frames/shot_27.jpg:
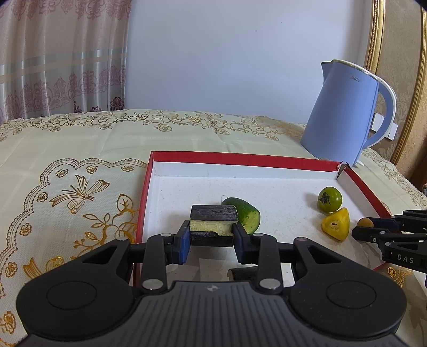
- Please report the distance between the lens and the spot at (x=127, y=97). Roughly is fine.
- It's 108cm away.
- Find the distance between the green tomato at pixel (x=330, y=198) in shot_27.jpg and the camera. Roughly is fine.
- I'd say 23cm.
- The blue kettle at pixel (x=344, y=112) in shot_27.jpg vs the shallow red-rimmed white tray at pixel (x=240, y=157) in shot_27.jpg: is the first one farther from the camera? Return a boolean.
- True
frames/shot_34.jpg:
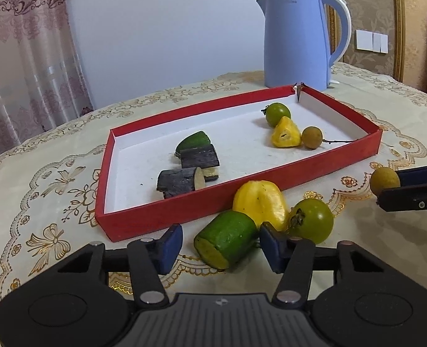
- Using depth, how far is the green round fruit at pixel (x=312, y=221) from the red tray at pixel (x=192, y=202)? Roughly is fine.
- approx 9cm
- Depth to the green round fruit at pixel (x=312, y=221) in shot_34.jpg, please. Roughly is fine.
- Somewhere near 15cm.
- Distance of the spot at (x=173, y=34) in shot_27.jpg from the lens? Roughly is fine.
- Close to 84cm.
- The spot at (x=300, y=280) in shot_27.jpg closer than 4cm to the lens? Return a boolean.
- False
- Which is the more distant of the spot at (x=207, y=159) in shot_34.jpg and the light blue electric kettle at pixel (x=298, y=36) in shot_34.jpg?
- It would be the light blue electric kettle at pixel (x=298, y=36) in shot_34.jpg.
